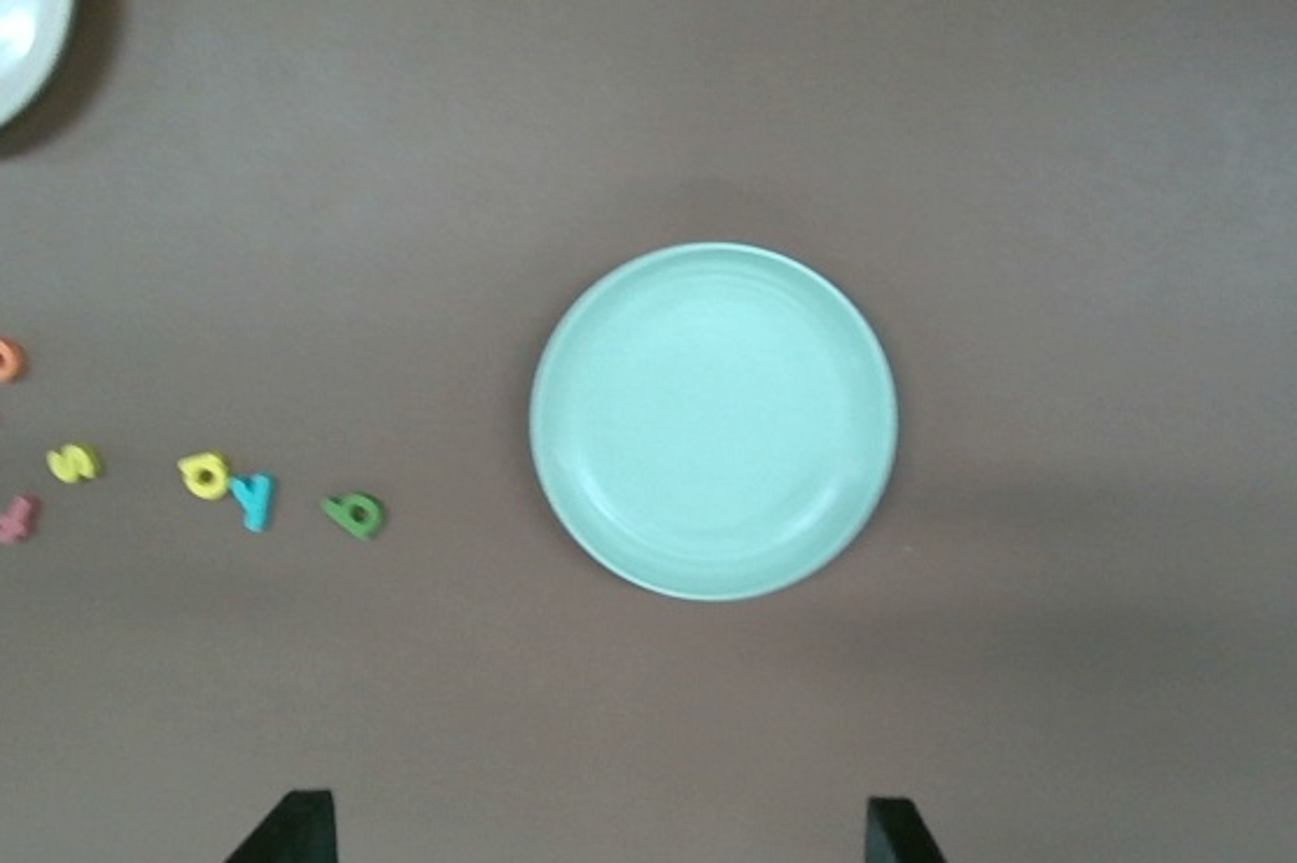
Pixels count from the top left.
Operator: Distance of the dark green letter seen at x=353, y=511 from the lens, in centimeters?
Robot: 53.9 centimeters
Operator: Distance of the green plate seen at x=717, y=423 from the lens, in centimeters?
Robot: 51.5 centimeters
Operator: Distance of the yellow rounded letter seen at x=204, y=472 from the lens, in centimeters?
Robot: 53.5 centimeters
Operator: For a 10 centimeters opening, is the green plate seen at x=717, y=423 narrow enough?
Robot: Nope
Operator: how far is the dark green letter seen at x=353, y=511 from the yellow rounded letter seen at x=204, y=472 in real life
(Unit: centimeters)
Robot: 9.2 centimeters
